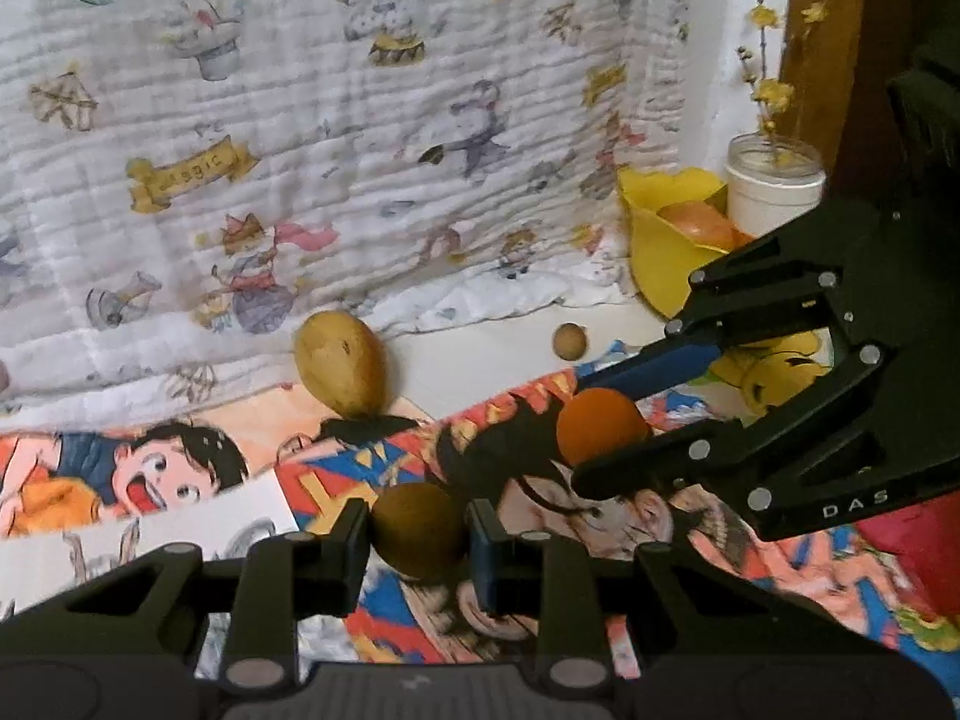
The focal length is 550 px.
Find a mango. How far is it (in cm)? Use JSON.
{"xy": [342, 364], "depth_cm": 31.6}
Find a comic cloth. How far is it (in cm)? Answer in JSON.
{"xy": [41, 496], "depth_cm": 25.3}
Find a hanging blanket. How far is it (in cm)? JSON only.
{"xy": [264, 87], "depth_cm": 25.3}
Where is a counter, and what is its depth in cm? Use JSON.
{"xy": [487, 362], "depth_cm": 38.9}
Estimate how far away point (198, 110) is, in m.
0.24
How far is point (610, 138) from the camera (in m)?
0.41
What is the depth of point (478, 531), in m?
0.13
